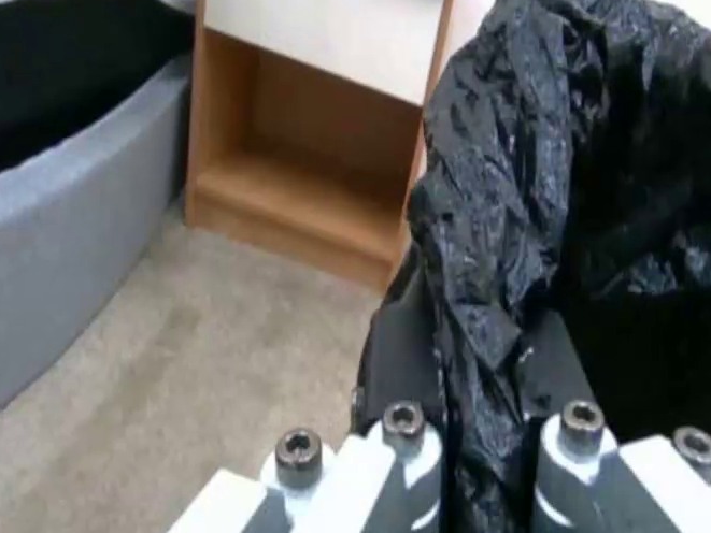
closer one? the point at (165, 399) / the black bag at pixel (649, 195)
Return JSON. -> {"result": "black bag at pixel (649, 195)"}
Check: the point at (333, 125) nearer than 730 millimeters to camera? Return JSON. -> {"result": false}
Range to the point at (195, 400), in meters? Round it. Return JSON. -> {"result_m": 0.70}
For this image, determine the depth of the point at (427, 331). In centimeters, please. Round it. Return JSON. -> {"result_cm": 11}
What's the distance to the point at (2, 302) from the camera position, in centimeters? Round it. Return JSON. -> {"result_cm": 59}
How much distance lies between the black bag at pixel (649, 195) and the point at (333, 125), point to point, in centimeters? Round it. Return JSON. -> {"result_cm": 108}
